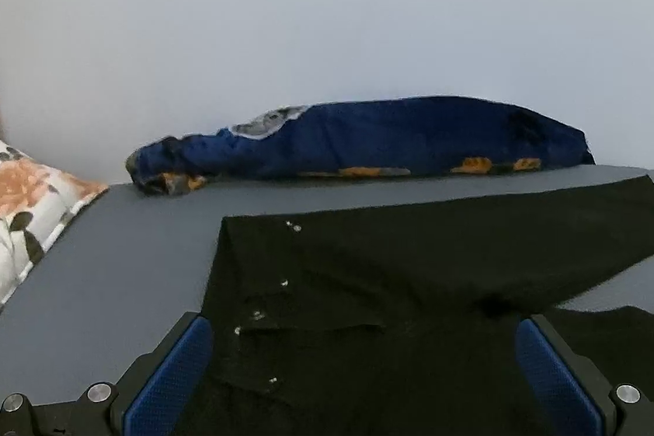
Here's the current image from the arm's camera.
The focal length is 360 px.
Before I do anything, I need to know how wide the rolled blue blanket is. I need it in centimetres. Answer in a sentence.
The rolled blue blanket is approximately 12.2 centimetres in width.

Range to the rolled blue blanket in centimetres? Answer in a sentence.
The distance from the camera to the rolled blue blanket is 54.2 centimetres.

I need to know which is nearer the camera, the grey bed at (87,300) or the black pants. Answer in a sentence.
Of the two, the grey bed and the black pants, the one nearest the camera is the black pants.

